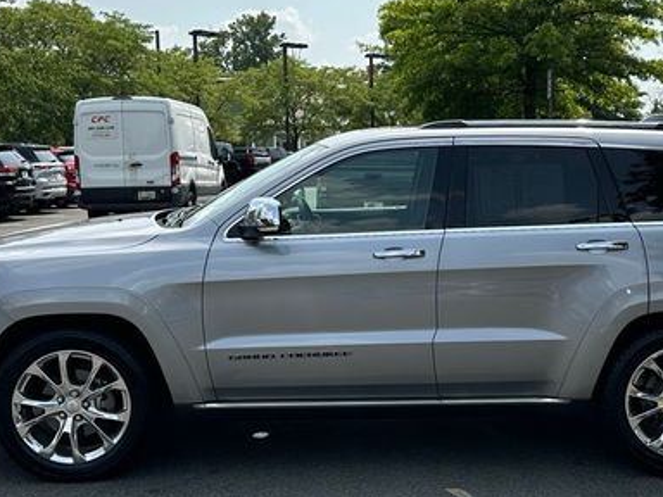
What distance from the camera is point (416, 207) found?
16.6 feet

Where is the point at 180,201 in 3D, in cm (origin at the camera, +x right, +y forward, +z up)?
(-285, 1958, 90)

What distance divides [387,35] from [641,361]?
24.3 meters

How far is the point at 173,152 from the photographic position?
19.2 metres

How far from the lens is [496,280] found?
16.0 feet

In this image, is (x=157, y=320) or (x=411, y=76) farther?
(x=411, y=76)

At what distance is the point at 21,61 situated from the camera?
1492 inches

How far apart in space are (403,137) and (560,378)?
143 cm

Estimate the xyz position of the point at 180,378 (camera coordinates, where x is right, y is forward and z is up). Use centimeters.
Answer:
(-72, 498, -63)

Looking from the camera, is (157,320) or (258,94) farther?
(258,94)

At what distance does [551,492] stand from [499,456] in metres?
0.60

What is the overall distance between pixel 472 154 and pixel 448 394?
1203 mm

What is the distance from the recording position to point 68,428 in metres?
5.06

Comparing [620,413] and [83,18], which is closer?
[620,413]

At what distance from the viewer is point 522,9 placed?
80.1 ft

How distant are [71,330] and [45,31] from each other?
4076 cm

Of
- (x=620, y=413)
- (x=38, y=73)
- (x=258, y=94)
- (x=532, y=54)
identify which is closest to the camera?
(x=620, y=413)

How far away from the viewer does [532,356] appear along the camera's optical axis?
4879mm

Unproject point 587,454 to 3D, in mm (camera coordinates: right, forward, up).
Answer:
(1355, 5329, -1091)

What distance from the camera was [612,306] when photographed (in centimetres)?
483

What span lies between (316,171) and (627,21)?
71.3ft

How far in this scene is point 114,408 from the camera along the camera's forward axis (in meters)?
5.09

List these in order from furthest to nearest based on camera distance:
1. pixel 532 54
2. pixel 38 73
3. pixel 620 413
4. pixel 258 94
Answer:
1. pixel 258 94
2. pixel 38 73
3. pixel 532 54
4. pixel 620 413
